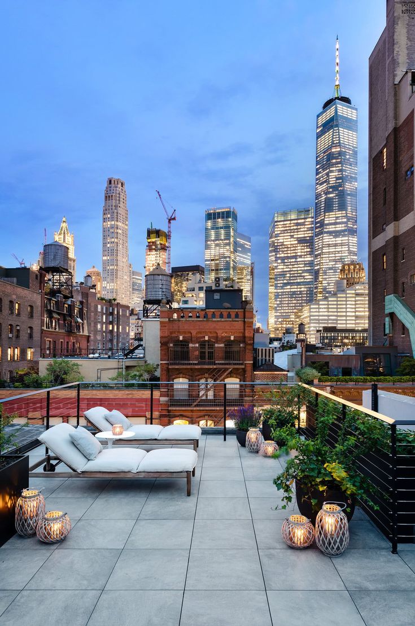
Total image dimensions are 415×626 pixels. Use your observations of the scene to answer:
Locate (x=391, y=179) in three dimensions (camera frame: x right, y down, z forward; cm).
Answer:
(1762, -1280, 3666)

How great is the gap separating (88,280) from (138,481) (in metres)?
77.2

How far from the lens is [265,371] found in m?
35.7

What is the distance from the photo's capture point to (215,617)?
9.20ft

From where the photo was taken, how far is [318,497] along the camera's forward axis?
4.06m

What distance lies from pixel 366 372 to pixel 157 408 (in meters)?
18.6

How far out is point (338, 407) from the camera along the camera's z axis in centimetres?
546

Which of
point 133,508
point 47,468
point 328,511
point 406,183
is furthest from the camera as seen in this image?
point 406,183

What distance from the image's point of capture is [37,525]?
13.2 feet

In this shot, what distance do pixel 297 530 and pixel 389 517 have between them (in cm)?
97

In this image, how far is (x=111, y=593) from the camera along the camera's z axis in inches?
122

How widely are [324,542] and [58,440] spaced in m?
3.54

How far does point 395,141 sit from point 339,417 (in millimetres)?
39134

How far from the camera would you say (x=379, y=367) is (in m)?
33.4

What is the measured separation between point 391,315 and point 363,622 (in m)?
37.4

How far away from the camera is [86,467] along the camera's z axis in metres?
5.12

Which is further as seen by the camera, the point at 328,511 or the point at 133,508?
the point at 133,508

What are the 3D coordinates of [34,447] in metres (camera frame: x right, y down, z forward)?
(-3.34, 2.60, 7.37)

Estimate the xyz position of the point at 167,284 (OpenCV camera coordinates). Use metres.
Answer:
(-5.70, -4.09, 54.25)

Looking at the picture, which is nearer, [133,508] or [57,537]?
[57,537]

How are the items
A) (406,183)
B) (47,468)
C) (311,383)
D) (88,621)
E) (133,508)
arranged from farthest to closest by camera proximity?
(406,183) > (311,383) > (47,468) > (133,508) > (88,621)

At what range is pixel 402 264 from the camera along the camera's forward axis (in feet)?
114

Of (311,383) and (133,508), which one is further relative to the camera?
(311,383)
